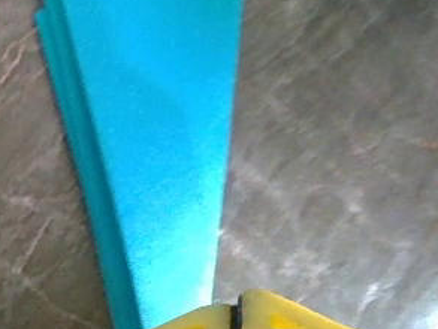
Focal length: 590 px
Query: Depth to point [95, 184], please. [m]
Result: Close to 0.100 m.
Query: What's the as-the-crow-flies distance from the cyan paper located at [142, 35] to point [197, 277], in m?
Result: About 0.045 m.
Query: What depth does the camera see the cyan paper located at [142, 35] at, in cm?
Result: Maybe 10.0 cm.
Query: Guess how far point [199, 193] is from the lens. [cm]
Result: I'd say 11.0 cm.
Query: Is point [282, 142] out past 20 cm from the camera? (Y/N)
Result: N
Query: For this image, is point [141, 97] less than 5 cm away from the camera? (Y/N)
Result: N
